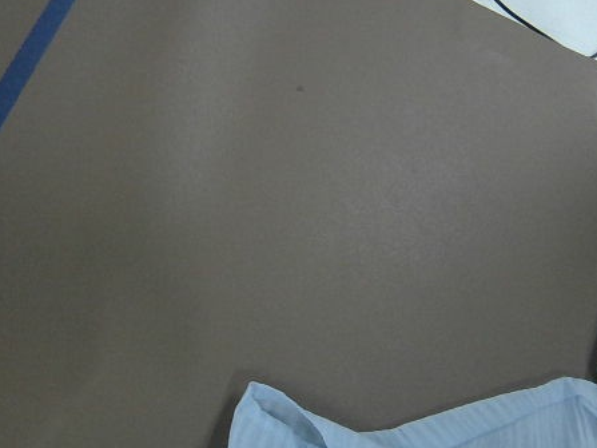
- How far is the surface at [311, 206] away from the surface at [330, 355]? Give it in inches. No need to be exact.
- 3 inches
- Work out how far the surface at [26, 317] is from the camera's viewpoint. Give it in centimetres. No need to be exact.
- 23 centimetres
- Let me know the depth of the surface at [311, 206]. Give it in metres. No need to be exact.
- 0.29 metres
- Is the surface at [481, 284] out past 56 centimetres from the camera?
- no
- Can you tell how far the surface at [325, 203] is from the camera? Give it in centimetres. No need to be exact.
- 29 centimetres
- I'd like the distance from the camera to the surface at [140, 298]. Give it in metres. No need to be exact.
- 0.24 metres
